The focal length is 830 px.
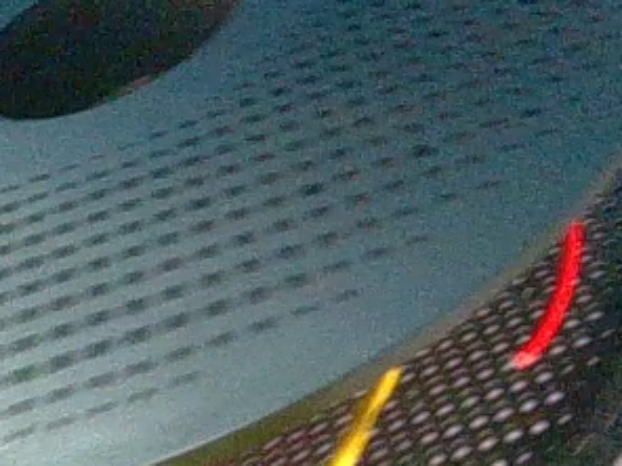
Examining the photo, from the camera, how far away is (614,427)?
0.410 feet

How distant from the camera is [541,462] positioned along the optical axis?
12.3 cm

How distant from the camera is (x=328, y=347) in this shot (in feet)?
0.231

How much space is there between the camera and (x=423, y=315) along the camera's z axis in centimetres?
6.9

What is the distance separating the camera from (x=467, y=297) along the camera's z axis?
0.069 metres

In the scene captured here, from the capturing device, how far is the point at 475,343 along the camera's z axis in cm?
13.9

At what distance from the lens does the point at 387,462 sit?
130mm

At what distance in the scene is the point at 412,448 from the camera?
0.428 ft

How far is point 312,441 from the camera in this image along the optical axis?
0.438 feet
